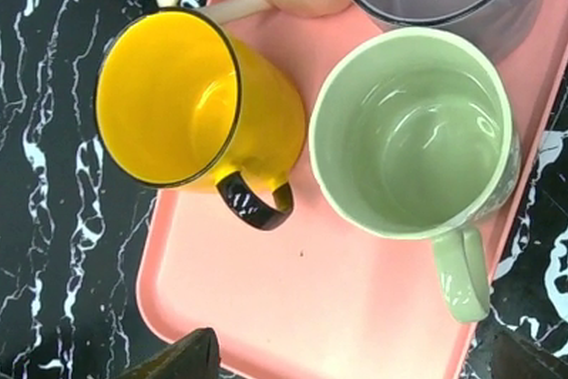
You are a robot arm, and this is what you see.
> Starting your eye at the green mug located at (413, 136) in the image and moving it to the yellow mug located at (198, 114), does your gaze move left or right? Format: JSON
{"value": "left"}
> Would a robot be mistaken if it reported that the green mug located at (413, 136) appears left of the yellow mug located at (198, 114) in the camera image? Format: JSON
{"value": "yes"}
